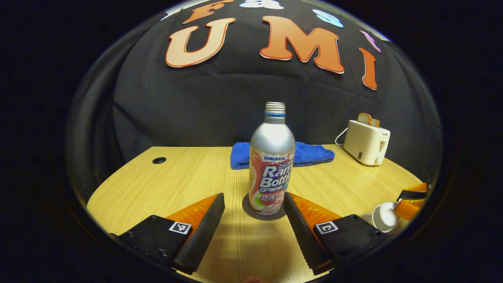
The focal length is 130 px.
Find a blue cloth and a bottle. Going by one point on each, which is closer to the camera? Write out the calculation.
Blue cloth: at (311, 154), depth ≈ 34.5 cm
Bottle: at (273, 140), depth ≈ 12.7 cm
Comparison: 12.7 < 34.5
Closer: bottle
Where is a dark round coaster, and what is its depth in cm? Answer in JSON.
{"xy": [280, 213], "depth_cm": 16.7}
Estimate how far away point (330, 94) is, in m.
0.39
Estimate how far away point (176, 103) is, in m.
0.36
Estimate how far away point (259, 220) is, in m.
0.16
